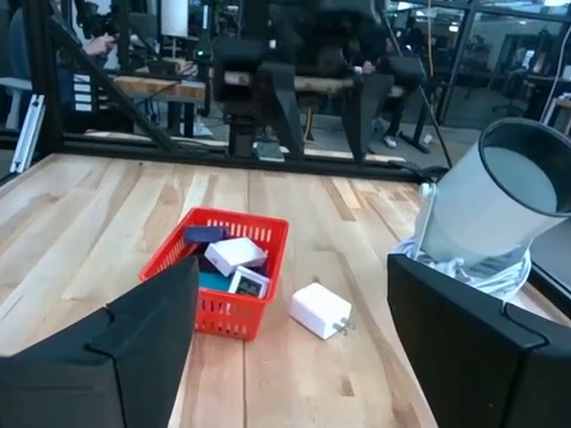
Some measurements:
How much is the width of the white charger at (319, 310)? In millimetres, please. It's about 58 mm across.
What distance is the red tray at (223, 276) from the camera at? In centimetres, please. Maybe 38.8 cm.
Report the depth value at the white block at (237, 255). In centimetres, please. Looks like 38.8 cm.
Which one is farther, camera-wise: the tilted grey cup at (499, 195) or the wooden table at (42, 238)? It would be the wooden table.
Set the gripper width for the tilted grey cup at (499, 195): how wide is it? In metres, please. 0.099 m or so.
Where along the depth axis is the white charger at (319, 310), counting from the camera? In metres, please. Estimated at 0.351 m.
